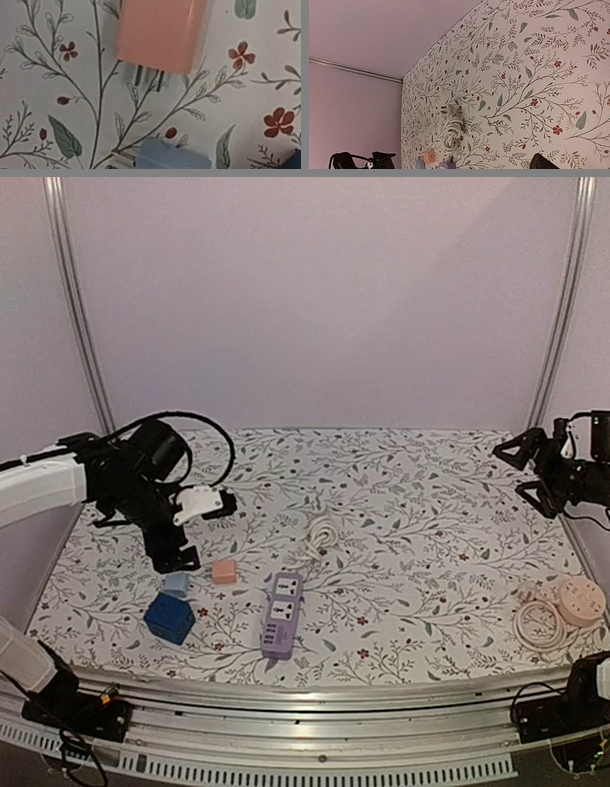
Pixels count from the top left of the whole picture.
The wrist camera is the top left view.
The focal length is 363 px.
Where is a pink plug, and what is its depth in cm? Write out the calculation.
Pixel: (164, 28)
Edges: (119, 28), (198, 44)
Size in pixels = sqrt((198 - 119)^2 + (44 - 28)^2) = 81 px
True size ≈ 4.0 cm
Depth = focal length * true size / size in pixels = 363 * 4.0 / 81 = 17.9 cm
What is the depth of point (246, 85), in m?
0.20
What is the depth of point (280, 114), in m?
0.20
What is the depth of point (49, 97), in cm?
22.8
